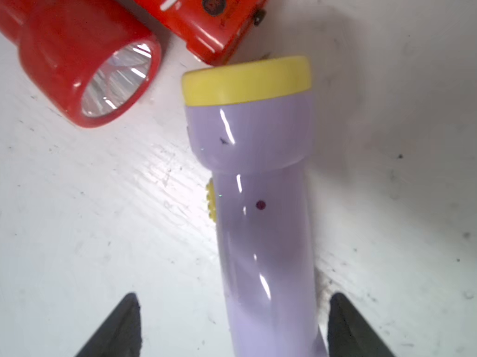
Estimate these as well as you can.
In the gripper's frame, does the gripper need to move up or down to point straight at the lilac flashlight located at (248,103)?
Up.
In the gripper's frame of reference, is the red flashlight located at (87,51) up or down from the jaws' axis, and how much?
0.064 m up.
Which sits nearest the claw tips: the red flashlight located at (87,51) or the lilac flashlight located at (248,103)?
The lilac flashlight.
